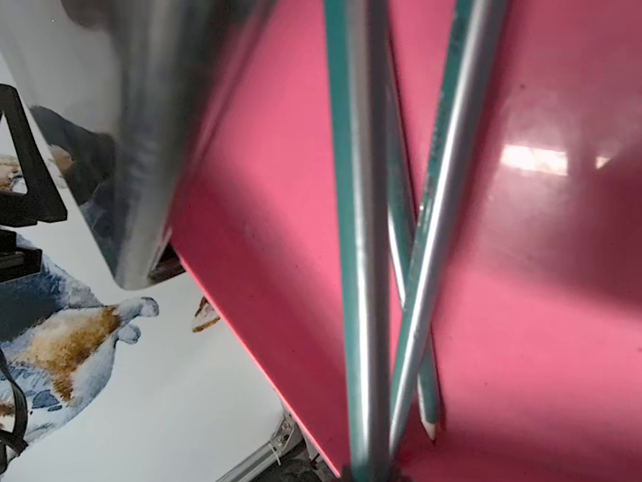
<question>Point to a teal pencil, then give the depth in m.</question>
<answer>column 461, row 87, 0.075 metres</answer>
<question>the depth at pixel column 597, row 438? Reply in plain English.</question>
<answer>0.106 metres, roughly.</answer>
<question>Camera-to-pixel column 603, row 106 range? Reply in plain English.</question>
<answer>Roughly 0.065 metres.</answer>
